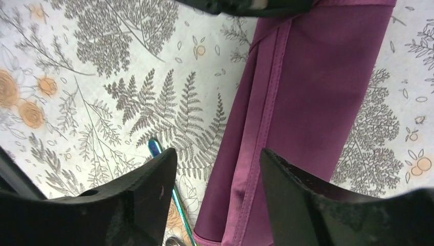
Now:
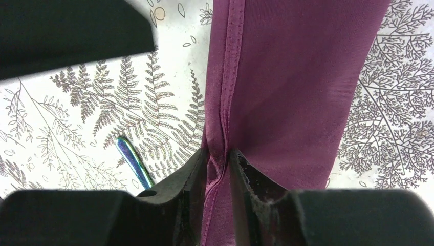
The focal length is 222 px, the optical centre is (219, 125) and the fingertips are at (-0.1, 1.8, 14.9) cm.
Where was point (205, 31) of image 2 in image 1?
[233, 67]
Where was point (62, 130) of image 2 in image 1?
[103, 128]
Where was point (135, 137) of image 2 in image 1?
[165, 139]
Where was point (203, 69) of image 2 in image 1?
[228, 93]
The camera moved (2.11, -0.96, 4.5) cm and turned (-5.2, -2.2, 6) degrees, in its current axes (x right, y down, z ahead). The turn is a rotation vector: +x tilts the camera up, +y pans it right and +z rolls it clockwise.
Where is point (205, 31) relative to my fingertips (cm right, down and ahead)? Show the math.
In image 1: (233, 67)
Lens distortion: small
Without the rotation = (233, 67) rotated by (5.2, 2.2, -6) degrees = (235, 43)
Disparity in x = 235 - 205 = 30 px
Pixels from centre = 235 - 219 = 16 px
Depth = (focal length · move right - pixels from centre · move ahead) / disparity = (222 · 2.11 - 16 · 4.5) / 30 = (468.42 - 72) / 30 = 396.42 / 30 = 13.2 cm
Right of the camera = (x - centre x) · depth / focal length = (205 - 219) · 13.2 / 222 = -0.8 cm
Down from the camera = (y - centre y) · depth / focal length = (31 - 125) · 13.2 / 222 = -5.6 cm
Offset = (right, down, depth) - fingertips = (-0.8, -5.6, 13.2) - (-0.1, 1.8, 14.9) = (-0.7, -7.4, -1.7) cm
Between the fingers? no
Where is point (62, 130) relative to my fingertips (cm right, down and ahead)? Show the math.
In image 1: (103, 128)
Lens distortion: small
Without the rotation = (103, 128) rotated by (5.2, 2.2, -6) degrees = (113, 119)
Disparity in x = 113 - 62 = 51 px
Pixels from centre = 113 - 219 = -106 px
Depth = (focal length · move right - pixels from centre · move ahead) / disparity = (222 · 2.11 - (-106) · 4.5) / 51 = (468.42 - (-477)) / 51 = 945.42 / 51 = 18.5 cm
Right of the camera = (x - centre x) · depth / focal length = (62 - 219) · 18.5 / 222 = -13.1 cm
Down from the camera = (y - centre y) · depth / focal length = (130 - 125) · 18.5 / 222 = 0.4 cm
Offset = (right, down, depth) - fingertips = (-13.1, 0.4, 18.5) - (-0.1, 1.8, 14.9) = (-13.0, -1.4, 3.6) cm
Between the fingers? no
